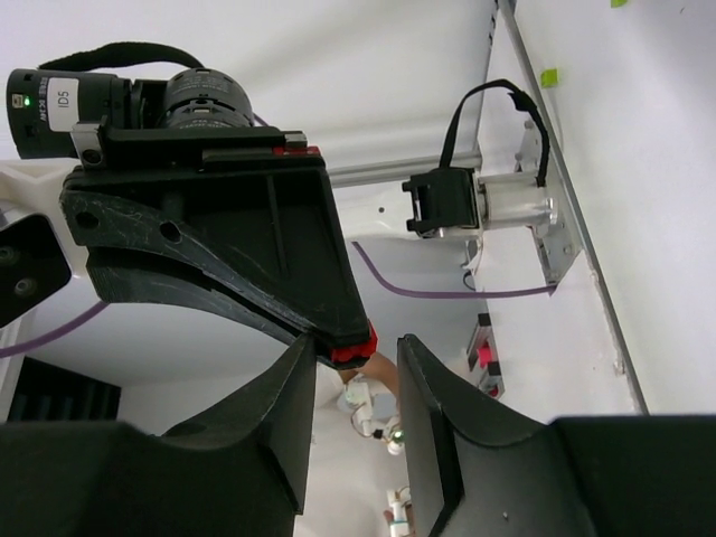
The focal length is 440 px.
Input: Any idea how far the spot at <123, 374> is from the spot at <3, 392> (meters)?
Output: 1.624 meters
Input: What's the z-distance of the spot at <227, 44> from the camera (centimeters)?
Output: 71.7 centimeters
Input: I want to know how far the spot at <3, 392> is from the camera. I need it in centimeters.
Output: 85.9 centimeters
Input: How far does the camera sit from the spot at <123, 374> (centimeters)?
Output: 234.2 centimeters
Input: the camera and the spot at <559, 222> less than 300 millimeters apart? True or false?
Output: False
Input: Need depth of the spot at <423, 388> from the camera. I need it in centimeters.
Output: 9.5 centimeters
